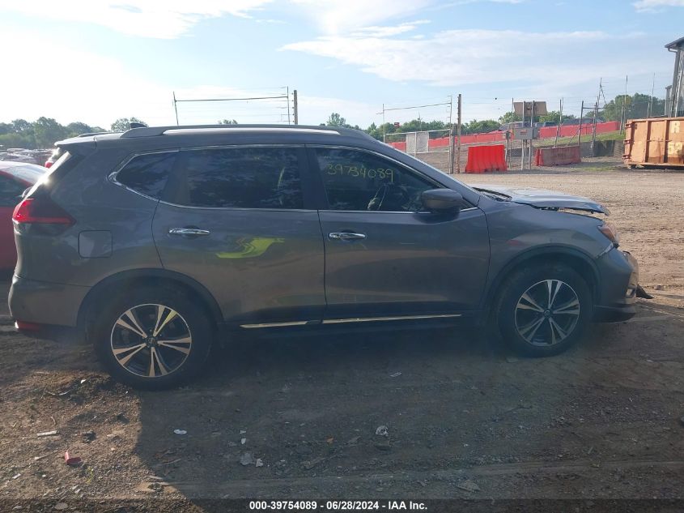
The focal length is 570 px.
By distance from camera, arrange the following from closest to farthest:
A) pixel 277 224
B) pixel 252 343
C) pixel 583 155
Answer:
pixel 277 224 < pixel 252 343 < pixel 583 155

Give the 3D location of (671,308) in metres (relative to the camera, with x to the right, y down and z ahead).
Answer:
(3.33, 0.52, 5.82)

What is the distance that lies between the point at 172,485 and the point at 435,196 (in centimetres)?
262

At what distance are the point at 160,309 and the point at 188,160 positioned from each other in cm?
111

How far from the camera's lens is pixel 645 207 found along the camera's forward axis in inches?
476

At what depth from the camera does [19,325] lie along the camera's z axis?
422 centimetres

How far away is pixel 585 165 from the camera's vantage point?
2664 cm

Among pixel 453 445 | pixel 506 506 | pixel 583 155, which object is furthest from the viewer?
pixel 583 155

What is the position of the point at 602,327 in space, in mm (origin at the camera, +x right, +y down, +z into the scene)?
(2457, 664, 5418)

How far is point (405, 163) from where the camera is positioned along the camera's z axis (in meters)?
4.51

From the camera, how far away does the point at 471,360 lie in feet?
15.6

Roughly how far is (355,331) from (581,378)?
5.72 feet

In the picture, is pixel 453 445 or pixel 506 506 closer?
pixel 506 506

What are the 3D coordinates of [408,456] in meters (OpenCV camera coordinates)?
(0.39, 1.19, 3.41)

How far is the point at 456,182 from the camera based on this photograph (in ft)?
15.2

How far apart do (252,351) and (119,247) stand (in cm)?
155

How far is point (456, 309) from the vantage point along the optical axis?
14.9 feet

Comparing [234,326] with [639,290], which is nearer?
[234,326]

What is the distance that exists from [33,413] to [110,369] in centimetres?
56

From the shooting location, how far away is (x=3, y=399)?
421 cm

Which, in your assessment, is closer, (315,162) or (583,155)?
(315,162)

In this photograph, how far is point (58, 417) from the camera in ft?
12.9

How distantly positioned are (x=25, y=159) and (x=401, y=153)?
13.8 m
